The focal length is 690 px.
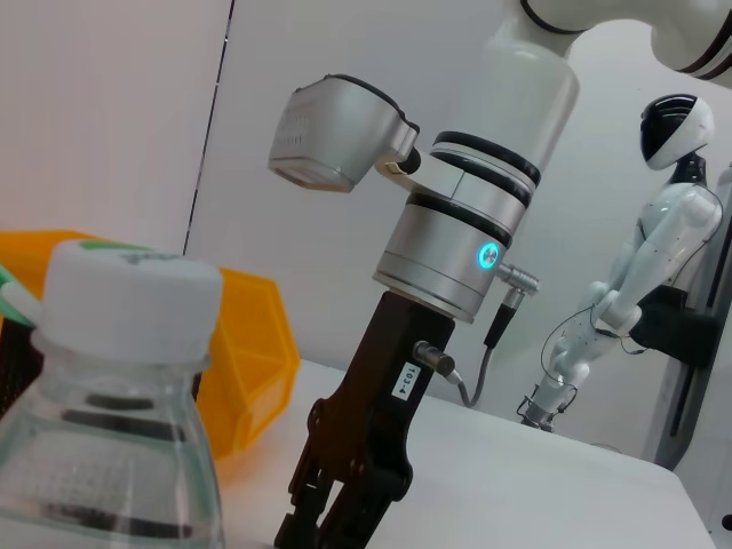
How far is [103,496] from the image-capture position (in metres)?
0.130

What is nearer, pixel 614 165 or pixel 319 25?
pixel 319 25

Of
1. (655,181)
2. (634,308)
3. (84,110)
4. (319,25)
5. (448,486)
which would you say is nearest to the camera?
(448,486)

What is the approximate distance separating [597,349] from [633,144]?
35.16 inches

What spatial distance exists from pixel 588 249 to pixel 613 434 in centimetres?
65.6

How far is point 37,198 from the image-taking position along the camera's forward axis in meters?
0.588

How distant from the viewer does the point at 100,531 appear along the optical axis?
128 mm

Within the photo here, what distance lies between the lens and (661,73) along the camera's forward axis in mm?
2354

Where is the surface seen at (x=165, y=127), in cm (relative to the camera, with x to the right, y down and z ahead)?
(-20.7, -16.0, 75.0)

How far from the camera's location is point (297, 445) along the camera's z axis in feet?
1.804

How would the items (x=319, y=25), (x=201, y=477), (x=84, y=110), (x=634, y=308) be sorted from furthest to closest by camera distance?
(x=634, y=308) > (x=319, y=25) > (x=84, y=110) > (x=201, y=477)

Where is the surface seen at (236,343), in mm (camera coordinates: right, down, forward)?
(-99, 54, 564)

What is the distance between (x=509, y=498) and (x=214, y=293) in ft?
1.507

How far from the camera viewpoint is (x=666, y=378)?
199.3 centimetres

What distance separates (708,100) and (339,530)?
7.832ft

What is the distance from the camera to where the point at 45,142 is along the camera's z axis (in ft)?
1.900

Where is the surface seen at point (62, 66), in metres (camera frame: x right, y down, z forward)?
(-0.242, -0.172, 0.575)

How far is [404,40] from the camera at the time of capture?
0.793 m

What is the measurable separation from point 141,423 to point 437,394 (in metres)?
0.722

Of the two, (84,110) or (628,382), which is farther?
(628,382)

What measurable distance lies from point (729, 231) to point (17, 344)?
6.126ft

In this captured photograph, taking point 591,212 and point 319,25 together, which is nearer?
point 319,25

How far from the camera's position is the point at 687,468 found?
1.819m
